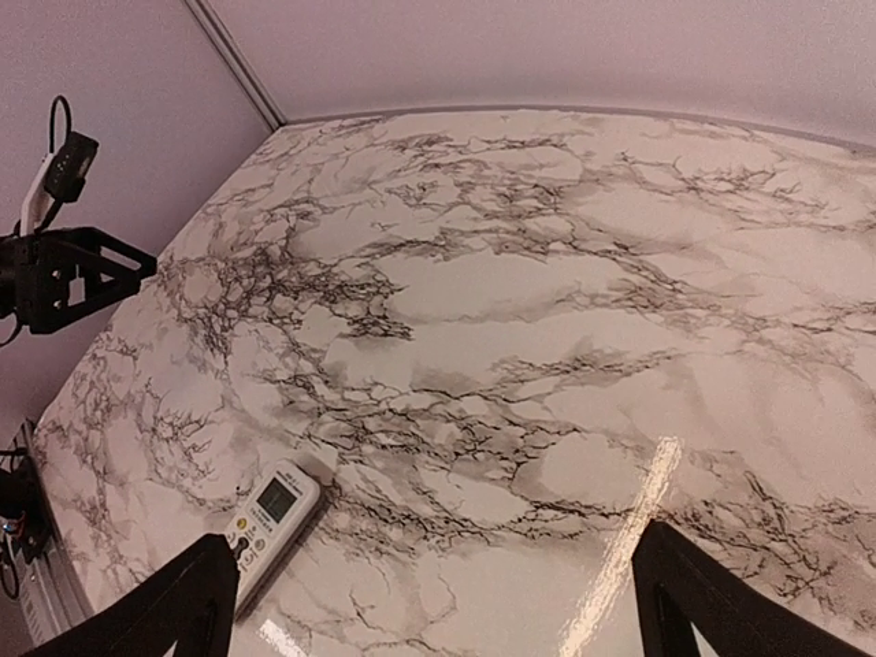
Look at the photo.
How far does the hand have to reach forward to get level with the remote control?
5.8 inches
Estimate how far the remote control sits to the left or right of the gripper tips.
4.0 inches to the left
